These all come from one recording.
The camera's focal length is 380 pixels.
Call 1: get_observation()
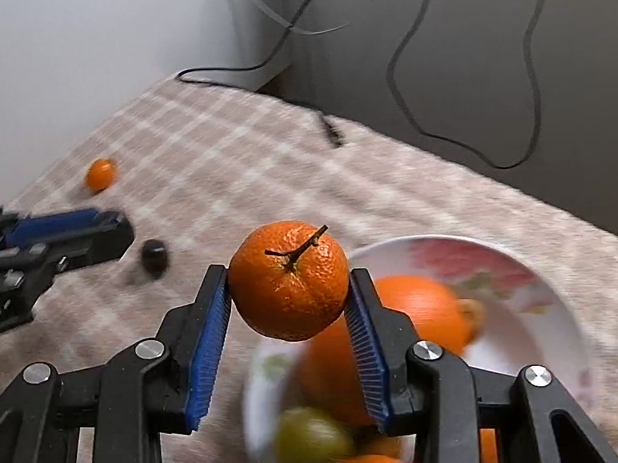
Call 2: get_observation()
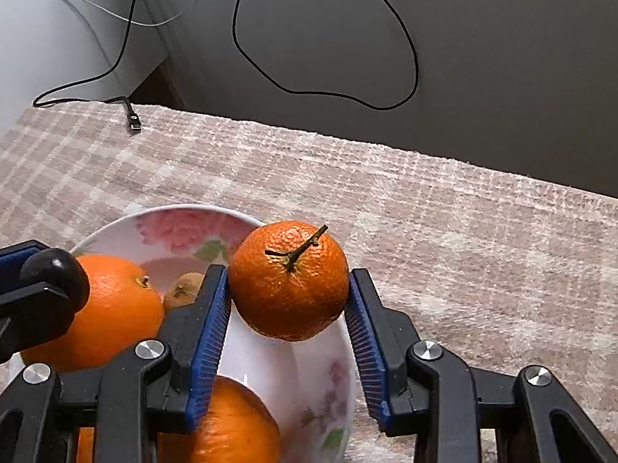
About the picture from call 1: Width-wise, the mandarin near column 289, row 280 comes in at 3.5 cm.
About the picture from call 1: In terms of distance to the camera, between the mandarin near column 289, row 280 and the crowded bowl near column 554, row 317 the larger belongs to the crowded bowl.
